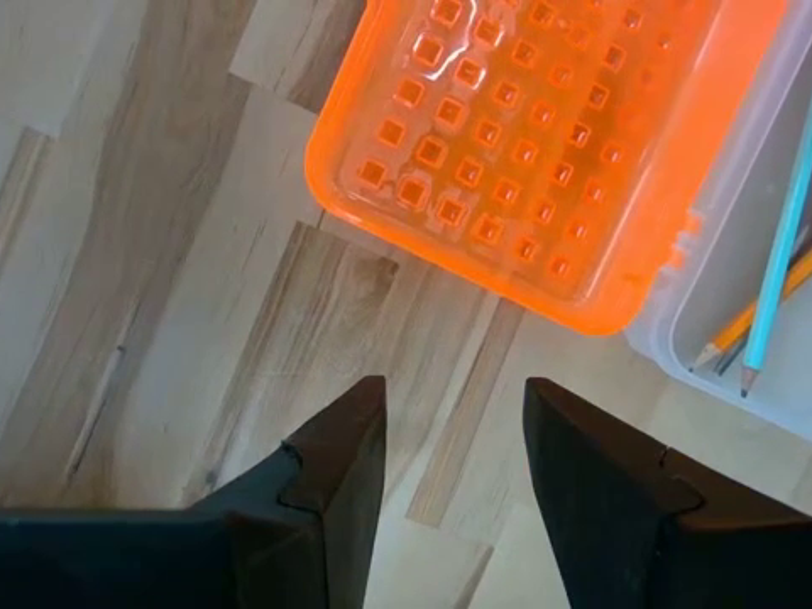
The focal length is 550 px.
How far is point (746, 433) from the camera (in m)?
0.254
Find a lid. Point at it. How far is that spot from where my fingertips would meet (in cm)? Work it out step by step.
Where the fingertips would meet: at (466, 406), depth ≈ 11.0 cm
Lid: at (525, 120), depth ≈ 21.7 cm
Ahead = object depth - fingertip depth = 21.7 - 11.0 = 10.7 cm
Right of the fingertips ≈ 3.4 cm
Down from the fingertips ≈ -9.4 cm
Total distance = sqrt(ahead^2 + right^2 + down^2) = sqrt(10.7^2 + 3.4^2 + (-9.4)^2) = 14.6 cm
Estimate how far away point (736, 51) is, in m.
0.210
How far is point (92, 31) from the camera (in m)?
0.190
